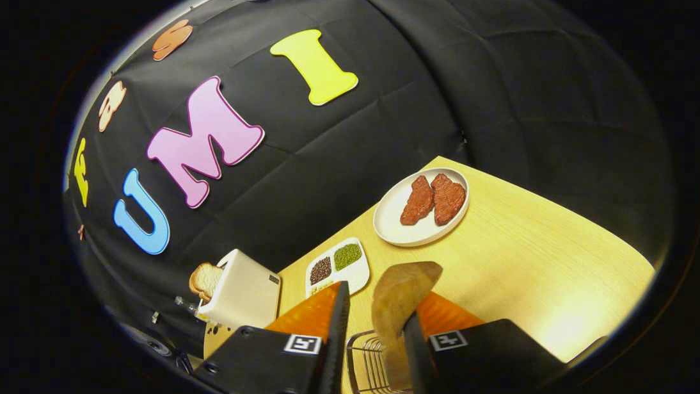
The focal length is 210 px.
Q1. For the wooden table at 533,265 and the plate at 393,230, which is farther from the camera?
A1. It's the plate.

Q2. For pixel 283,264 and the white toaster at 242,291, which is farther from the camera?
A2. It's pixel 283,264.

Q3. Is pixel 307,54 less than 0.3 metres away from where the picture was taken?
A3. no

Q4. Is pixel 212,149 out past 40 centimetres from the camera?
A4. yes

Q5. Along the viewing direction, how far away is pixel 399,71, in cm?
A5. Approximately 55.2 centimetres.

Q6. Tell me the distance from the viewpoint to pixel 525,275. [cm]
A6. Estimated at 16.5 centimetres.

